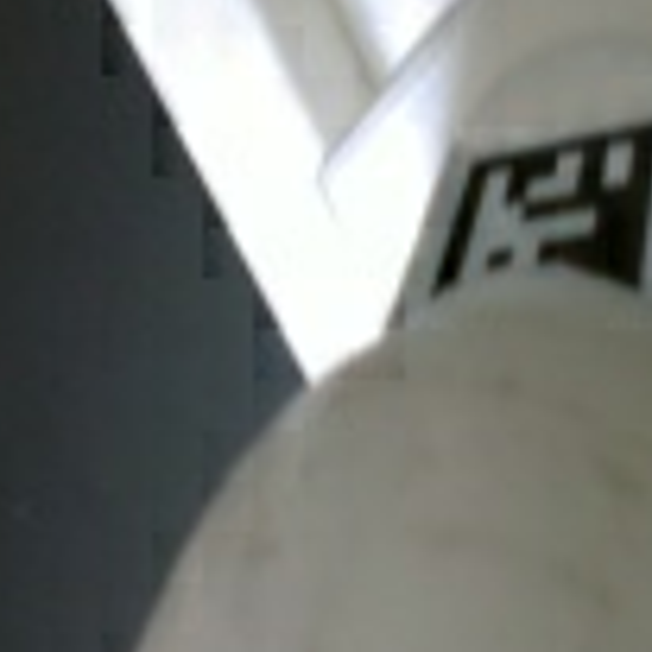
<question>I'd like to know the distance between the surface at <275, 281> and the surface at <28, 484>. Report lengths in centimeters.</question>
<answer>approximately 10.1 cm</answer>
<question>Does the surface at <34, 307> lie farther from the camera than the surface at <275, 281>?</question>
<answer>yes</answer>
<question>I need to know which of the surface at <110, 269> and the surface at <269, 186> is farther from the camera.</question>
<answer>the surface at <110, 269></answer>
